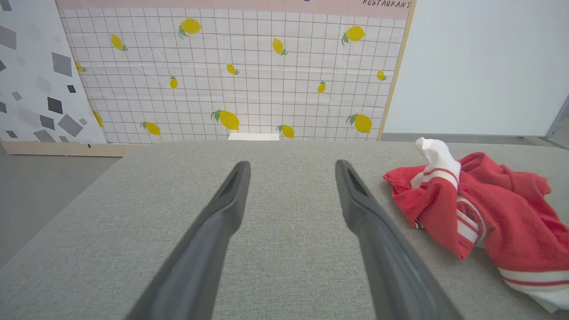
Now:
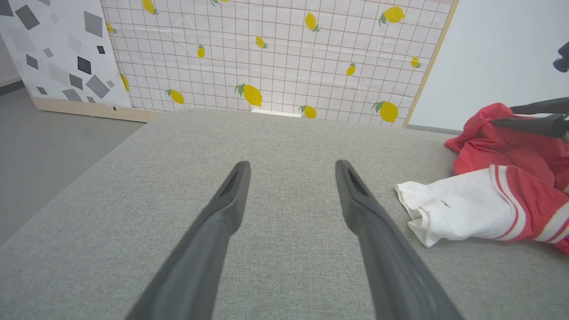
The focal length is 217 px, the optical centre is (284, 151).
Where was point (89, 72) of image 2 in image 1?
[60, 111]
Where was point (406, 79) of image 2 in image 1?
[375, 91]
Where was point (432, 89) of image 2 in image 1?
[401, 98]
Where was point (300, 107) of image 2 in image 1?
[278, 127]
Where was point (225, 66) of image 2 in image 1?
[199, 95]
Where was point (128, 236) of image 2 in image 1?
[88, 289]
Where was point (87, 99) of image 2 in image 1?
[60, 139]
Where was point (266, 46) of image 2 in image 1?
[237, 72]
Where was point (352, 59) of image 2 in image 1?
[321, 77]
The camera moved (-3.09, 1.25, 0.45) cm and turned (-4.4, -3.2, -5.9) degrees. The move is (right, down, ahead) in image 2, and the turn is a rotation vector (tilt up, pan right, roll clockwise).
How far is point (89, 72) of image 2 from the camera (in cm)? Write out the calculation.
In image 1: (60, 111)
Lens distortion: too large to triangulate
Estimated depth ~ 92.7 cm
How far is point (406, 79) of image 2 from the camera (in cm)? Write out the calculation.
In image 1: (375, 91)
Lens distortion: small
With the camera's turn undone = (375, 91) rotated by (4.4, 3.2, 5.9) degrees = (399, 82)
Parallax in x = 399 - 406 = -7 px, too small to triangulate
Estimated depth ~ 84.7 cm
